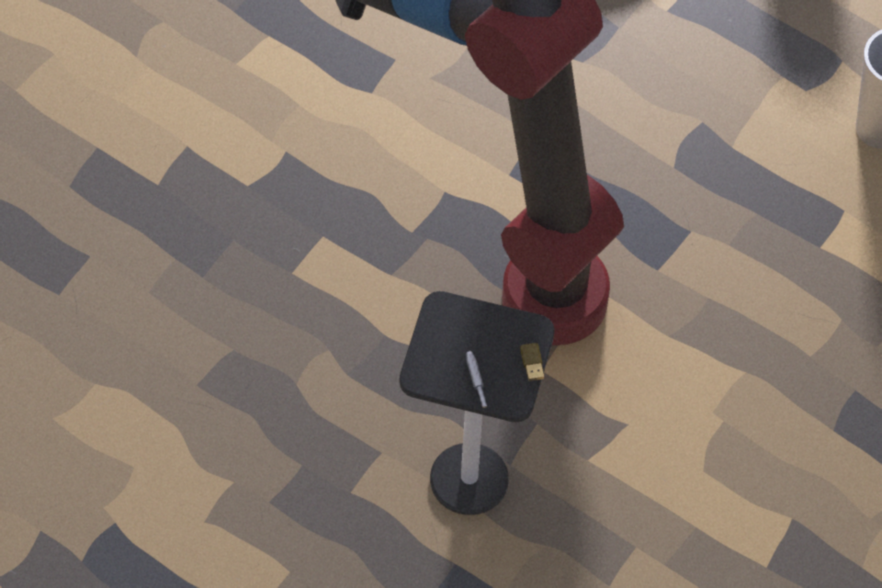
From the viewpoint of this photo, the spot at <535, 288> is 2.3 m away.
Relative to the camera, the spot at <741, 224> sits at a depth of 2.4 m.
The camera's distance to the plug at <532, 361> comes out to 2.0 m.
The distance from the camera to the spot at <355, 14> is 2.2 m.
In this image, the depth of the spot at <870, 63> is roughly 2.4 m.
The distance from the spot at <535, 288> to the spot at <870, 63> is 0.4 m.
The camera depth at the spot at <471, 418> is 2.1 m.
